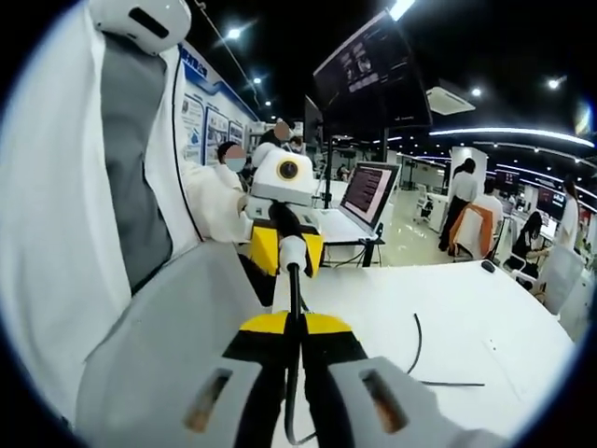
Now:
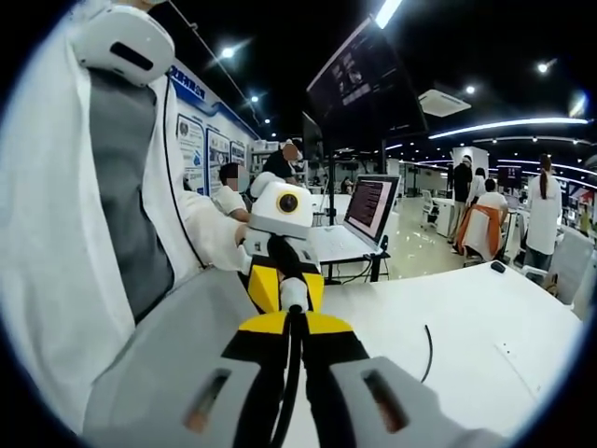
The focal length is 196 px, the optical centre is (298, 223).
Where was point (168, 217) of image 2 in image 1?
[170, 187]
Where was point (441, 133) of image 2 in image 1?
[443, 131]
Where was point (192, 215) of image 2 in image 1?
[195, 184]
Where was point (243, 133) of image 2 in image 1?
[243, 113]
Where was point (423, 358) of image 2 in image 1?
[412, 347]
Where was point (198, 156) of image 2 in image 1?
[196, 134]
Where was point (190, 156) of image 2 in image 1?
[188, 133]
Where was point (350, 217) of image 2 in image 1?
[346, 201]
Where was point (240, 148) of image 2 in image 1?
[238, 129]
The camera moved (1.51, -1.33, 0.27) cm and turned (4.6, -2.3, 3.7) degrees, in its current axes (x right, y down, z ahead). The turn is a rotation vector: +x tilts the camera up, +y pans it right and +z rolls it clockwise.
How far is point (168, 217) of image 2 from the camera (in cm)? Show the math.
In image 1: (170, 187)
Lens distortion: too large to triangulate
Depth by eye ≈ 25.9 cm
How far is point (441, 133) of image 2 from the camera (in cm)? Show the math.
In image 1: (443, 131)
Lens distortion: too large to triangulate
Depth by eye ≈ 370.5 cm
